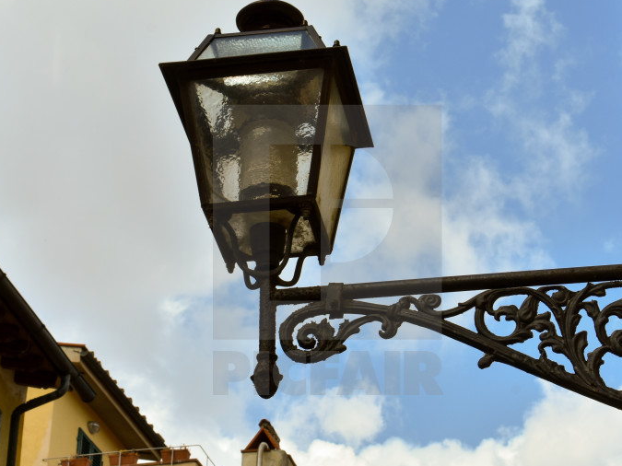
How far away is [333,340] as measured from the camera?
3462 mm

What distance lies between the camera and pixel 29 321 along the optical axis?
42.4ft

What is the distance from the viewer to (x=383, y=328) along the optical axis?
3.44 metres

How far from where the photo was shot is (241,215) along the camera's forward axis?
11.9 feet

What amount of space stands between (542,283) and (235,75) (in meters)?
1.09

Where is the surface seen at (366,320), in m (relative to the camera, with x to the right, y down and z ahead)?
(0.15, 0.23, 3.46)

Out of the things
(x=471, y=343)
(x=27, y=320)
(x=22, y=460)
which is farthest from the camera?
(x=22, y=460)

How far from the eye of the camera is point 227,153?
12.2 ft

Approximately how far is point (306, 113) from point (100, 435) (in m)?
19.7

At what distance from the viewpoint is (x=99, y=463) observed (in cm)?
2164

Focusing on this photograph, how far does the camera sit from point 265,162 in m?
3.65

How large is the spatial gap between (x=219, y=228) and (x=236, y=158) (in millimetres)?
224

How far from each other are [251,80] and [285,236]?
48cm

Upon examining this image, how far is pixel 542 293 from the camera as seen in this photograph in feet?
11.0

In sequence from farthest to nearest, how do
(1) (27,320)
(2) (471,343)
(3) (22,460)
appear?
(3) (22,460) → (1) (27,320) → (2) (471,343)

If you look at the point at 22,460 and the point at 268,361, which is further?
the point at 22,460

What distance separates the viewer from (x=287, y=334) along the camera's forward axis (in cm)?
349

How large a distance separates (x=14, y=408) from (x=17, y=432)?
0.26 m

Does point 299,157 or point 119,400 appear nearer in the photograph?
point 299,157

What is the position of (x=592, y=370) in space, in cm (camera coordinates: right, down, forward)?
(72, 35, 325)

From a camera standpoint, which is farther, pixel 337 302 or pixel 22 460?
pixel 22 460

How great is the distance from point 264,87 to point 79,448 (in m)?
18.9

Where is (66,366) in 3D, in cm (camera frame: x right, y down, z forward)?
(-263, 144, 1386)
